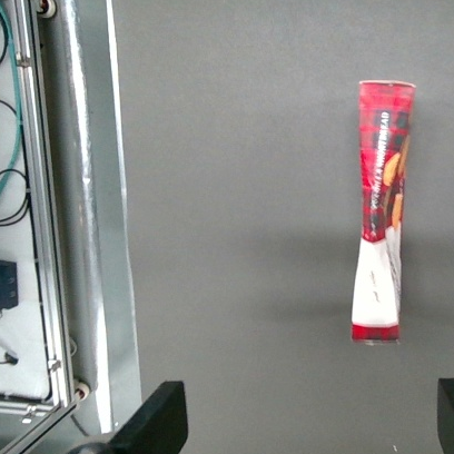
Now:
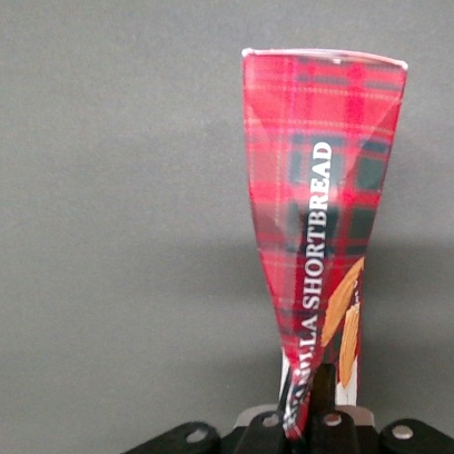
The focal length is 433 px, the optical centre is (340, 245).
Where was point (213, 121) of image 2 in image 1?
[328, 92]
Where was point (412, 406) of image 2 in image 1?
[430, 253]
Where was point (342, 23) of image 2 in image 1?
[399, 39]
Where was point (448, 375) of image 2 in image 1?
[451, 236]
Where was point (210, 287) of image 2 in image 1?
[323, 183]
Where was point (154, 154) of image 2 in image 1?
[296, 109]
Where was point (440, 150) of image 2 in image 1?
[450, 108]
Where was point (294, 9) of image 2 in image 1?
[373, 31]
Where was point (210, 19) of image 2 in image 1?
[329, 37]
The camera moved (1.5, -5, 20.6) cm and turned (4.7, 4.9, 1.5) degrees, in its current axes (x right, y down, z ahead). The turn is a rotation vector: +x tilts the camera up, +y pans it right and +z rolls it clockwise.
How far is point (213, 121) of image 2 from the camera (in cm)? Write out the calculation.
Same point in image 1: (328, 92)
Lens distortion: small
Corrected for the turn = (328, 92) rotated by (-4.7, -4.9, -1.5) degrees = (288, 131)
Disparity in x = 288 − 213 = 75 px
Pixels from centre = 288 − 340 = -52 px
Depth = (focal length × move right − pixels from centre × move ahead) ÷ disparity = (433 × 1.5 − (-52) × 20.6) ÷ 75 = (649.5 − (-1071.2)) ÷ 75 = 1720.7 ÷ 75 = 22.9 cm
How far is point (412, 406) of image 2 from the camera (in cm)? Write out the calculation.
Same point in image 1: (430, 253)
Lens distortion: small
Corrected for the turn = (430, 253) rotated by (-4.7, -4.9, -1.5) degrees = (393, 286)
Disparity in y = 286 − 406 = -120 px
Pixels from centre = 286 − 245 = 41 px
Depth = (focal length × move down − pixels from centre × move ahead) ÷ disparity = (433 × (-5) − 41 × 20.6) ÷ (-120) = (-2165 − 844.6) ÷ (-120) = -3009.6 ÷ (-120) = 25.1 cm
